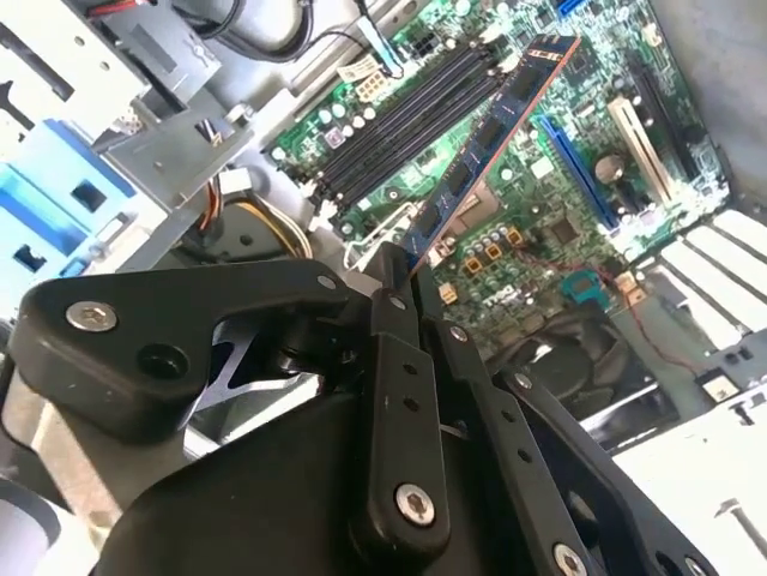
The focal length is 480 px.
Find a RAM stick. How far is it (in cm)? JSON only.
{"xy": [547, 54], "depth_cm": 13.9}
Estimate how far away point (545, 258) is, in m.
0.37
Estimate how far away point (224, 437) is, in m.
0.27
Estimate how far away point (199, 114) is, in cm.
28.8
